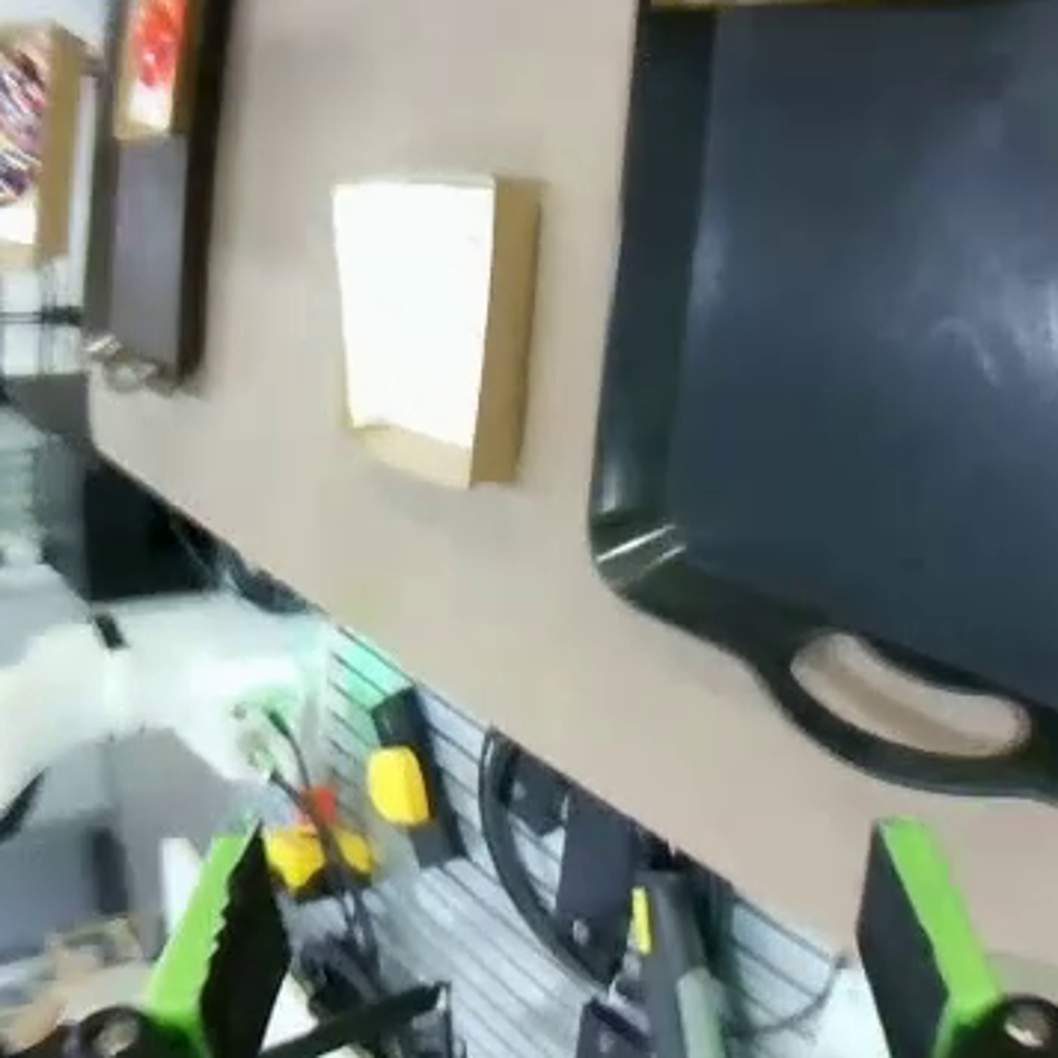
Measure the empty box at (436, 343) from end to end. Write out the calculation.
Actual span ≈ 14.8 cm
Opposite edges: (436, 176), (436, 482)
Apparent span = 482 - 176 = 306 px
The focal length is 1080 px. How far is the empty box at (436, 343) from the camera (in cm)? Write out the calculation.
Depth = focal length · actual span / apparent span = 1080 · 14.8 / 306 = 52.2 cm
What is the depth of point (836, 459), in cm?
35.9
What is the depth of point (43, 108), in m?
0.497
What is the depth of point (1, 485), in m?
1.827
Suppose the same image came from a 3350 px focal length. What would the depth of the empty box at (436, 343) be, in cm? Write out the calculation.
Depth = focal length · actual span / apparent span = 3350 · 14.8 / 306 = 162.0 cm
